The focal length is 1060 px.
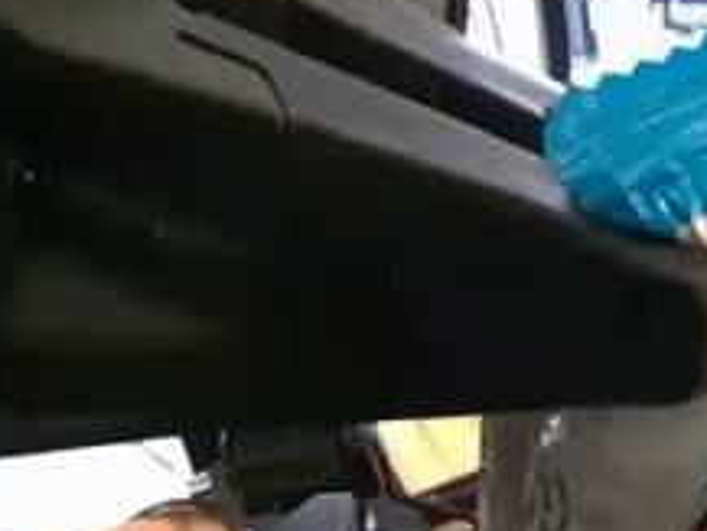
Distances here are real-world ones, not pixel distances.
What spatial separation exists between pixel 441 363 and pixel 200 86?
1.18 inches

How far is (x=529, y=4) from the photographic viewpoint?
281.4 cm

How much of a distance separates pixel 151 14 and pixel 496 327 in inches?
1.62

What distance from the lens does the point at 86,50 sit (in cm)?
8.9

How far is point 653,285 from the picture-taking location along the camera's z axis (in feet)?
0.259

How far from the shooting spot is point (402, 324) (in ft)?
0.292

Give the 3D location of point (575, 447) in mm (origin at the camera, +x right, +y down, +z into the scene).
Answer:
(20, 16, 93)

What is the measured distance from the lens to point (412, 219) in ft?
0.279

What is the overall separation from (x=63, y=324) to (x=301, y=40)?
36 mm

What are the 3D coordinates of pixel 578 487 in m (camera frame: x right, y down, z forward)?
(0.021, 0.020, 0.095)

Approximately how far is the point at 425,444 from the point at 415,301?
0.703 metres

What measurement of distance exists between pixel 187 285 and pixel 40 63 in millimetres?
23

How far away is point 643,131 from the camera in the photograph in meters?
0.079

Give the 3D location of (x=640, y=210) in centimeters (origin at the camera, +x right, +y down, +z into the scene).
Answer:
(2.2, -0.4, 7.9)

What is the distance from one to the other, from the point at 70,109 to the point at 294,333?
0.027 m

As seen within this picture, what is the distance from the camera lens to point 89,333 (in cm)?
10.3

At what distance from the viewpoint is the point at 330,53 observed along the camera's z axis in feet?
0.351

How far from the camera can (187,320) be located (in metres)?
0.099
